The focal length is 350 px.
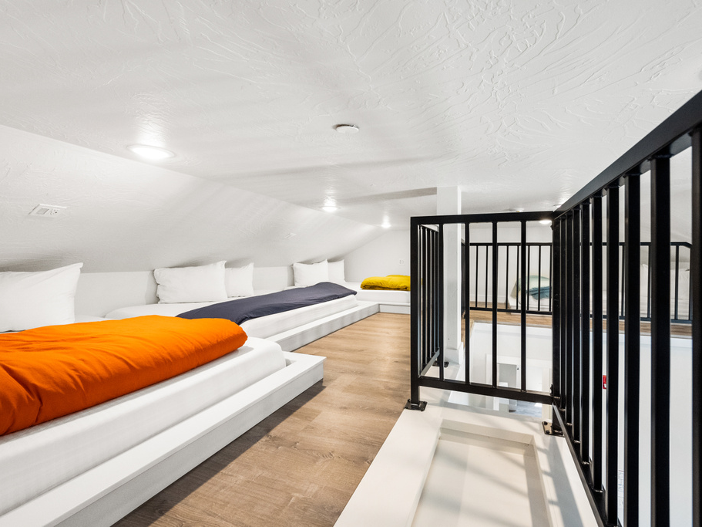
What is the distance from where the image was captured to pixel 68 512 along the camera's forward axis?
3.55ft

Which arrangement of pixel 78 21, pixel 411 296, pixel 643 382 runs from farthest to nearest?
pixel 643 382
pixel 411 296
pixel 78 21

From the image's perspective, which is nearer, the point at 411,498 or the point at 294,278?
the point at 411,498

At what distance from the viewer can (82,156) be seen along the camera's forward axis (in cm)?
217

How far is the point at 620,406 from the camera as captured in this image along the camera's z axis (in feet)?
13.2

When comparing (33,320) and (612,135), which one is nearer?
(612,135)

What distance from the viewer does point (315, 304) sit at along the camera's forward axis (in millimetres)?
4147

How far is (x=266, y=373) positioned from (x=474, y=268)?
4.91 meters

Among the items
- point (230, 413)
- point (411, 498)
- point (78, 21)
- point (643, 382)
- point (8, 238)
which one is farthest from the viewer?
point (643, 382)

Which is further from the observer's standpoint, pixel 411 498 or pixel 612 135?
pixel 612 135

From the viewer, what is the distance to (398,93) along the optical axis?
1.49m

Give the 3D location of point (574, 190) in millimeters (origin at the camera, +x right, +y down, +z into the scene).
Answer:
(2245, -734, 3556)

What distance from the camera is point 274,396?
6.86 ft

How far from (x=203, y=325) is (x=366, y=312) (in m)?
3.44

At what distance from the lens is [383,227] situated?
6.94 metres

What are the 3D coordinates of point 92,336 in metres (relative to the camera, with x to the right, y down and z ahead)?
(-1.33, 0.37, 1.82)

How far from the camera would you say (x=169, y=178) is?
2.76 metres

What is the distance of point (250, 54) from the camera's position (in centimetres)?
120

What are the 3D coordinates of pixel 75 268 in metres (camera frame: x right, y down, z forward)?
(-2.34, 0.05, 3.00)

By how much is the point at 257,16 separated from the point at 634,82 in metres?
1.42

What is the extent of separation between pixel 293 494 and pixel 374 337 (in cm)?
266

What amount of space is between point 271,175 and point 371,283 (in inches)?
140

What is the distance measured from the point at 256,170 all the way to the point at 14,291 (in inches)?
77.2
